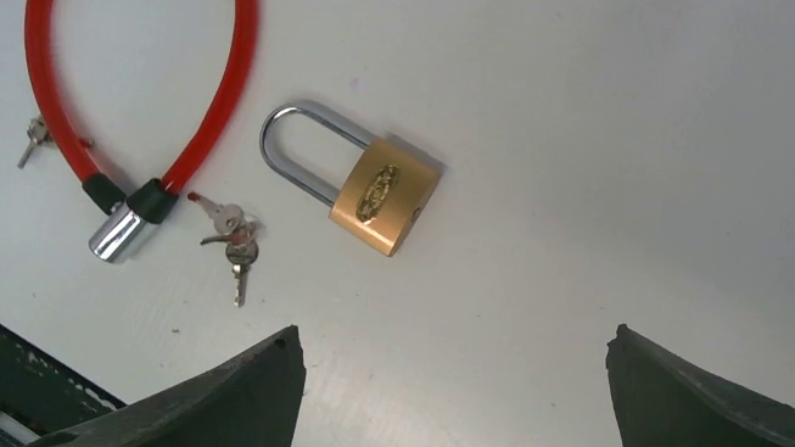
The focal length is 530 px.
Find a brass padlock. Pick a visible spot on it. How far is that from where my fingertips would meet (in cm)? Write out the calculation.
Where the fingertips would meet: at (456, 336), depth: about 14.9 cm
Brass padlock: at (376, 204), depth: about 30.6 cm
Ahead = object depth - fingertip depth = 30.6 - 14.9 = 15.7 cm
Right of the fingertips: about -4.8 cm
Down from the fingertips: about -5.9 cm
Straight-line distance = sqrt(ahead^2 + right^2 + down^2) = sqrt(15.7^2 + (-4.8)^2 + (-5.9)^2) = 17.4 cm
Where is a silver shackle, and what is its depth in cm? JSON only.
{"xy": [308, 109], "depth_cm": 32.9}
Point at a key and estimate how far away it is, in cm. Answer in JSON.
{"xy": [240, 255], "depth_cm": 33.4}
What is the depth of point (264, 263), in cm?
33.5
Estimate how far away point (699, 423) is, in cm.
9.2
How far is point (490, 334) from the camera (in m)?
0.309
